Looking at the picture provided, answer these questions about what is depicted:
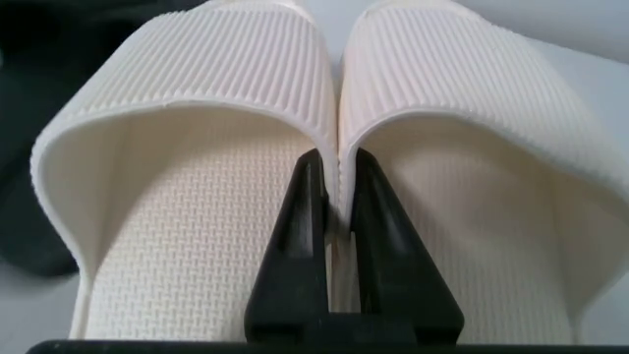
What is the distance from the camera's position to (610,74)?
0.290 metres

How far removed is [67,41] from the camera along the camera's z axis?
0.239 meters

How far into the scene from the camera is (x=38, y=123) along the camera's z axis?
0.207 metres

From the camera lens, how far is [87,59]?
0.233 metres

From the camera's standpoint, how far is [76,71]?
22.8cm

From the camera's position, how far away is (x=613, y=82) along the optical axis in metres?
0.286

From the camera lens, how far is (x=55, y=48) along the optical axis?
23.6cm

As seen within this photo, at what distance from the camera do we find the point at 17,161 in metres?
0.191
